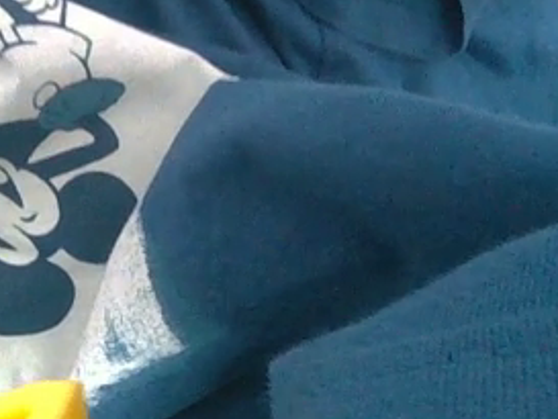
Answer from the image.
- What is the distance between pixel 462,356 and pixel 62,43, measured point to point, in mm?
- around 154 millimeters
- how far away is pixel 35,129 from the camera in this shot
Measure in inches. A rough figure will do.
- around 8 inches
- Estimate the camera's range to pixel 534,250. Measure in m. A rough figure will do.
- around 0.08 meters
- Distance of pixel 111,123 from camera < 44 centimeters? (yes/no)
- yes
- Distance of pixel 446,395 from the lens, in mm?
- around 71 millimeters
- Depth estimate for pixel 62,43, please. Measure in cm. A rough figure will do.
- around 20 centimeters
